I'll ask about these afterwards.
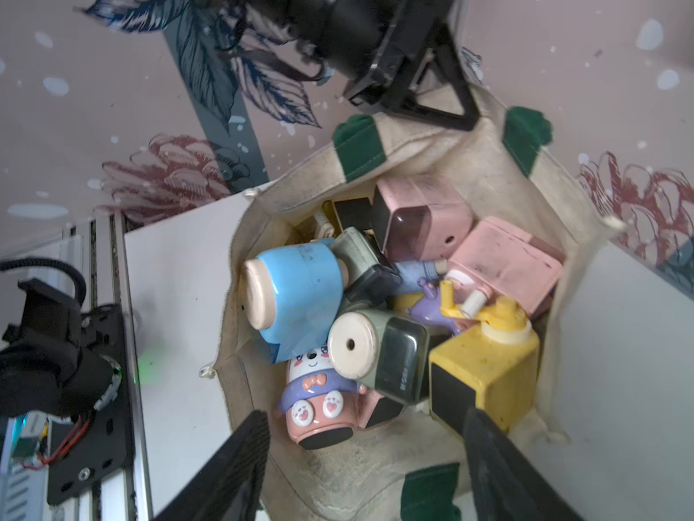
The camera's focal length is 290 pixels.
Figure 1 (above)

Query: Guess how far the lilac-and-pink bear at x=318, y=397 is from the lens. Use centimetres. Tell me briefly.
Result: 24 centimetres or so.
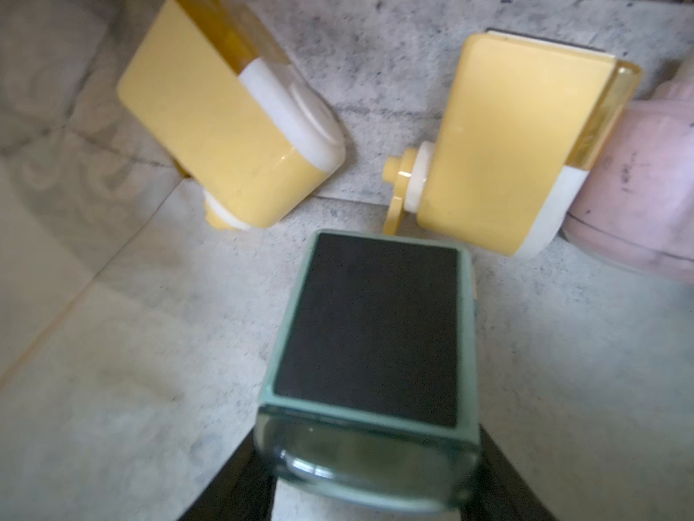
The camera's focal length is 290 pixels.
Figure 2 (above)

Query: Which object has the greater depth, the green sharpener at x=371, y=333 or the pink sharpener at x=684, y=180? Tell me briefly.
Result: The pink sharpener is more distant.
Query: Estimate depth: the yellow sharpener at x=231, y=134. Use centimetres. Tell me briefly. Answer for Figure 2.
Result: It's 13 centimetres away.
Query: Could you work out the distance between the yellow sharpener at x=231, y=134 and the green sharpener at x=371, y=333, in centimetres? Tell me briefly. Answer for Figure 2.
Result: Close to 10 centimetres.
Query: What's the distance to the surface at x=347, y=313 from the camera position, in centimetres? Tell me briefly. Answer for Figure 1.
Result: 24 centimetres or so.
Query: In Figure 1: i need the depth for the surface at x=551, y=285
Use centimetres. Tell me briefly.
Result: Estimated at 22 centimetres.
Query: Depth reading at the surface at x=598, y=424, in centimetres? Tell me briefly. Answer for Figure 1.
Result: Close to 31 centimetres.
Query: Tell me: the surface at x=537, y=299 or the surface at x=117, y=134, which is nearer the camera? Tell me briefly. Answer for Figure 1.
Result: Should be the surface at x=537, y=299.
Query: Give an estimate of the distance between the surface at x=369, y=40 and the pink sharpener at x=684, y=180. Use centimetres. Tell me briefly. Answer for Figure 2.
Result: About 14 centimetres apart.
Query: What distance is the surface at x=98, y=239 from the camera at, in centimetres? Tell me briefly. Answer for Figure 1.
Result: It's 53 centimetres away.
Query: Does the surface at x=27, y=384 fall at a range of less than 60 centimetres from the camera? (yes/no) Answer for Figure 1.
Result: yes
